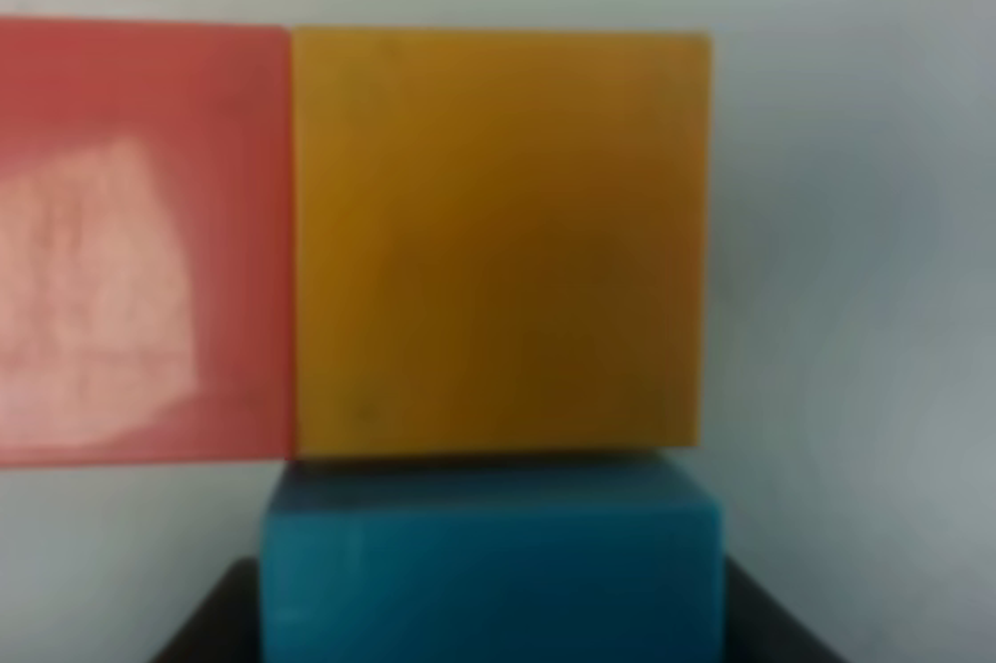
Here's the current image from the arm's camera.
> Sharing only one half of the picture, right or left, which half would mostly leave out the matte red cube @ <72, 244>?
Right
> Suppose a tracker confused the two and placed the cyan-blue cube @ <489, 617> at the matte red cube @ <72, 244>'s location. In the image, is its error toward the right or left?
Left
